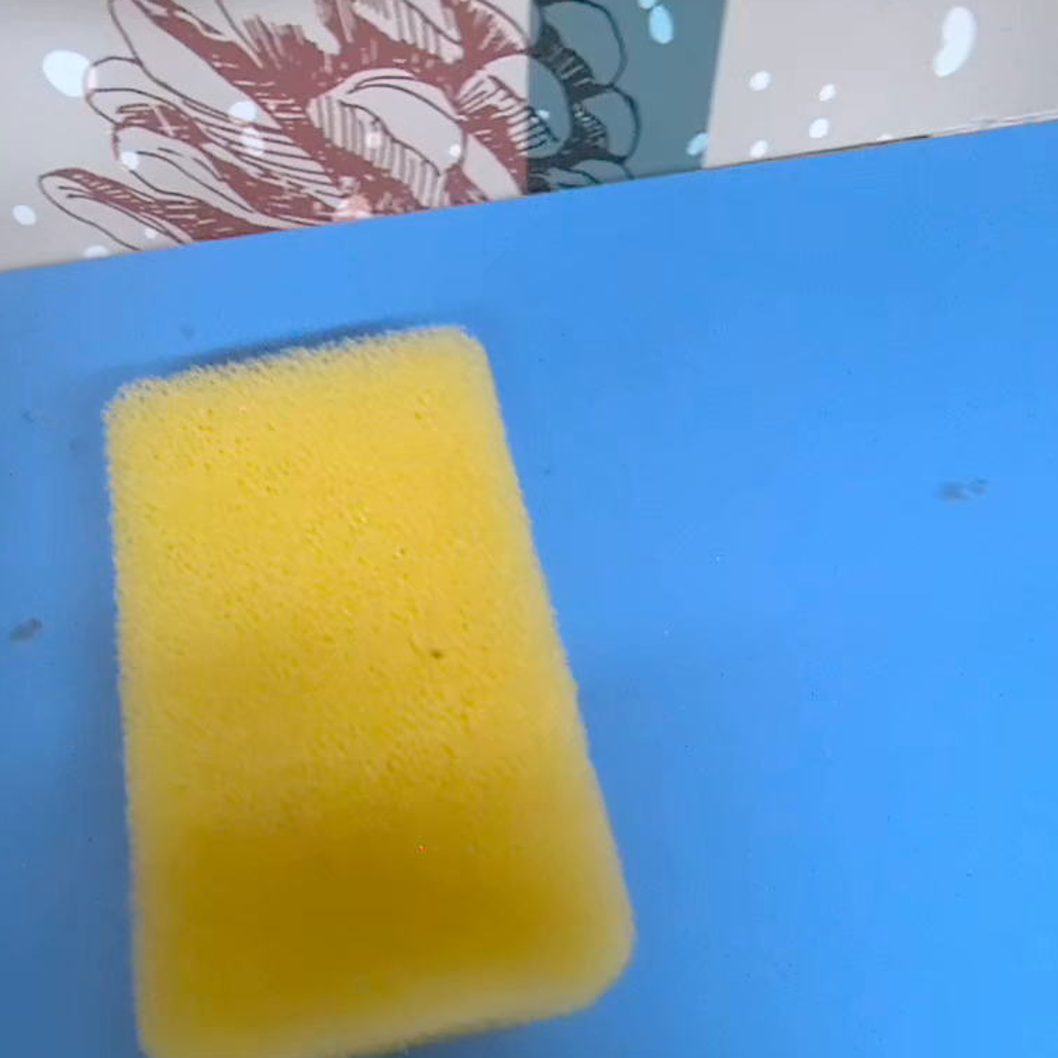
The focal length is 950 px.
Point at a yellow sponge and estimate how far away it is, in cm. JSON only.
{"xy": [367, 811], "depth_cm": 14.2}
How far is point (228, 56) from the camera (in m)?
0.390
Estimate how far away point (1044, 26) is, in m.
0.441
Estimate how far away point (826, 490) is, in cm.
19.0
